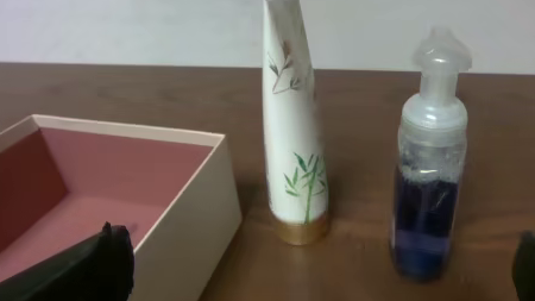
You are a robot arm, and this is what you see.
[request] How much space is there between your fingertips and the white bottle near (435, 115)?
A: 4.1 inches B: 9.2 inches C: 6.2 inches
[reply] C
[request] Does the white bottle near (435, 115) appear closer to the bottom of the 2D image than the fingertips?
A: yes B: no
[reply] B
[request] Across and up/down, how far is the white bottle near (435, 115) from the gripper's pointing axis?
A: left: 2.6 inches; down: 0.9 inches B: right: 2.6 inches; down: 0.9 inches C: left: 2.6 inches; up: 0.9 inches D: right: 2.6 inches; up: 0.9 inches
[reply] B
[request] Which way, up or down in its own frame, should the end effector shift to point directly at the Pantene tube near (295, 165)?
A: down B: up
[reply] A
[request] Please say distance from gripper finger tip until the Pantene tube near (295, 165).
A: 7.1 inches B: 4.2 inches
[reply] A
